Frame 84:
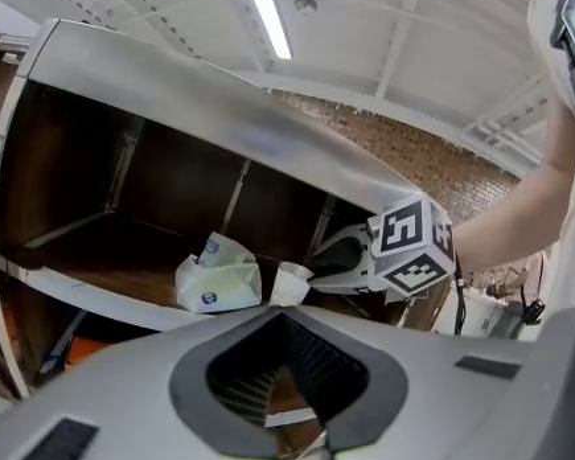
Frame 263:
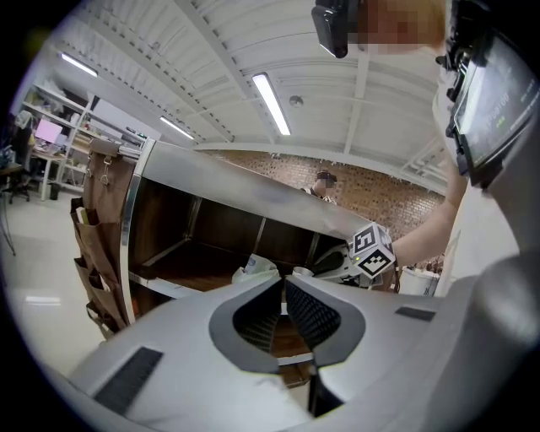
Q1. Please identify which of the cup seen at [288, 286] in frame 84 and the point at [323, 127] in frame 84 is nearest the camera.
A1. the point at [323, 127] in frame 84

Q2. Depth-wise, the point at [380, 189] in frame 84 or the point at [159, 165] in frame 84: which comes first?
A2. the point at [380, 189] in frame 84

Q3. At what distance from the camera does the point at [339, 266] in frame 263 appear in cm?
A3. ~27.1 cm

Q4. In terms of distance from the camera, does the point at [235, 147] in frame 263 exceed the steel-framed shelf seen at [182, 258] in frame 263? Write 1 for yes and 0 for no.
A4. 1

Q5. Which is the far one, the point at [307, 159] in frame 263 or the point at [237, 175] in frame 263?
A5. the point at [307, 159] in frame 263

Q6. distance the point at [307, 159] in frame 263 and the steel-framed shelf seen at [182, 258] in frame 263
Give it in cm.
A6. ~275.0 cm

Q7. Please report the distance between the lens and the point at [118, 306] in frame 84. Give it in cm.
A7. ~21.4 cm

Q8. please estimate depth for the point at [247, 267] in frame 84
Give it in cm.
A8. ~36.1 cm

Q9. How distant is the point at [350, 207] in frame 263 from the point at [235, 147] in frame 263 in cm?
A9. ~293.8 cm

